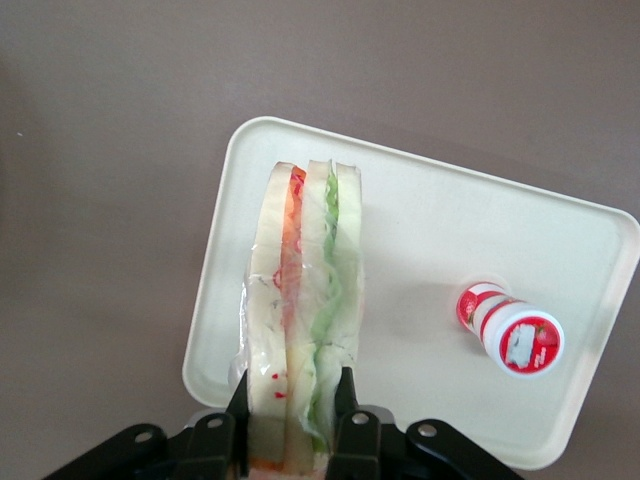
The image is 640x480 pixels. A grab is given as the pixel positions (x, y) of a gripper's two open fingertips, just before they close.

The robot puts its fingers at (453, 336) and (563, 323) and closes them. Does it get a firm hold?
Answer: Yes

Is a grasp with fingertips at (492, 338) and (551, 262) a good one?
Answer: No

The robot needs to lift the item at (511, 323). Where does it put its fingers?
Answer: [[479, 365], [541, 294]]

